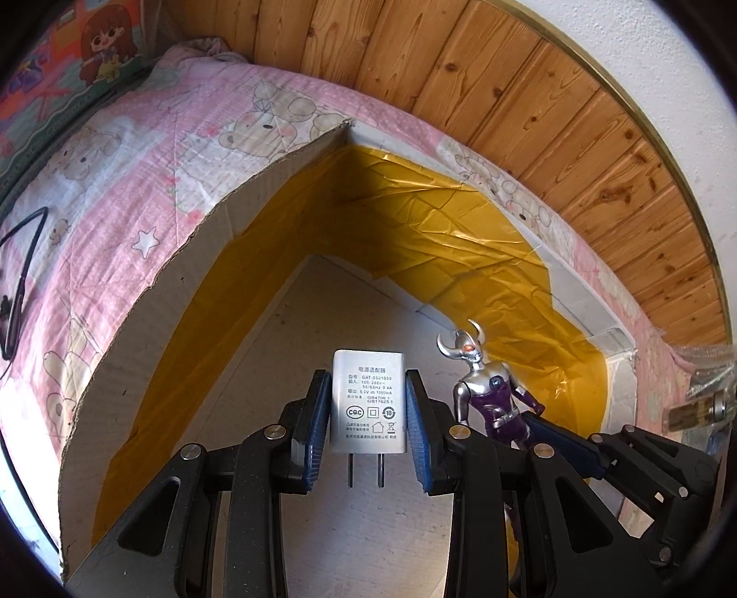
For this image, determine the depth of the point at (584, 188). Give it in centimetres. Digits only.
29.9
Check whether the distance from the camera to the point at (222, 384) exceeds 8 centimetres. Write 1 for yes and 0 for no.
1
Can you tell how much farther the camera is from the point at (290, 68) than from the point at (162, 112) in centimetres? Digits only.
8.0
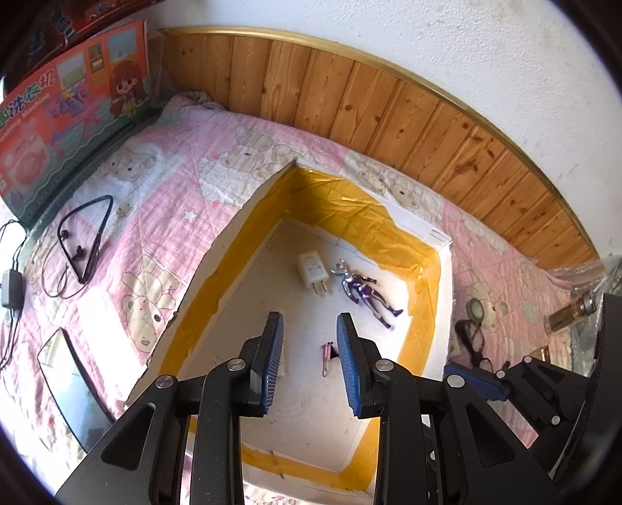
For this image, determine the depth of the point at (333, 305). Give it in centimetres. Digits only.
31.4
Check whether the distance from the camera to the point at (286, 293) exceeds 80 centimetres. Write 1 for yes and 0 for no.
0
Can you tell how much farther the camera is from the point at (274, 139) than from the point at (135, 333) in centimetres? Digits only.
23.2
